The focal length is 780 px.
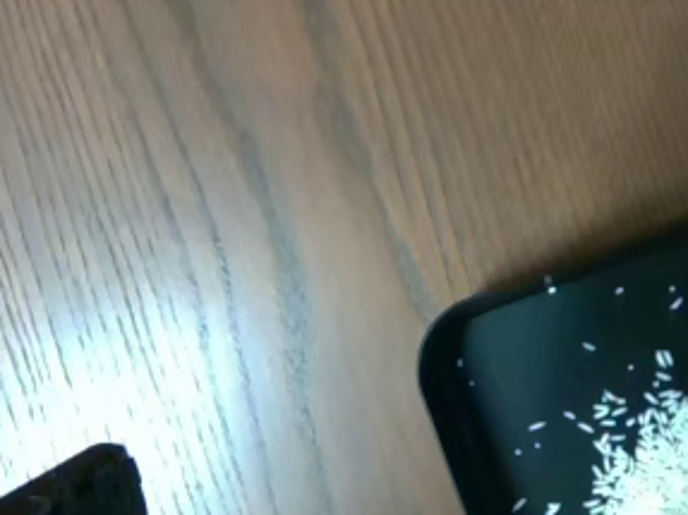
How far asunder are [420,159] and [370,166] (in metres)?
0.021

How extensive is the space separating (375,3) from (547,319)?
148mm

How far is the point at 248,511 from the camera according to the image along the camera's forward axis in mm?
321

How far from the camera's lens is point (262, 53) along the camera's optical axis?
32.3 cm

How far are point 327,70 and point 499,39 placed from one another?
2.85 inches

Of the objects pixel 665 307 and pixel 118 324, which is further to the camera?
pixel 118 324

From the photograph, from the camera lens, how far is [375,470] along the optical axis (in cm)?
31.6

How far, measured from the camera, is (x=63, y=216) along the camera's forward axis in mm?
331

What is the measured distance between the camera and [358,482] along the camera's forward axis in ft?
1.040

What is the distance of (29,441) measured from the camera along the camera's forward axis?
33.1cm

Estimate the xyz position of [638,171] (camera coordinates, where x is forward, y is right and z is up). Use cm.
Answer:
(30.5, 12.1, 3.5)

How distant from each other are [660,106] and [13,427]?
0.289 meters

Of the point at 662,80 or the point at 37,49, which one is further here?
the point at 37,49

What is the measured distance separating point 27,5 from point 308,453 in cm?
21.4

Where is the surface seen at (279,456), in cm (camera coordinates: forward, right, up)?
(32.0, -2.4, -7.8)

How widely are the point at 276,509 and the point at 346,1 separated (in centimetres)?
20.6

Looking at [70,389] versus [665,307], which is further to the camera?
[70,389]

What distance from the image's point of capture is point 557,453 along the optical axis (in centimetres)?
30.5

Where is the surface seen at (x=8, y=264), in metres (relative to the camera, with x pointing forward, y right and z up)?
(0.333, -0.130, -0.002)

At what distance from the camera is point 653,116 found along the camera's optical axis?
30.5 cm

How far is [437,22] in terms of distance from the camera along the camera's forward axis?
1.035ft
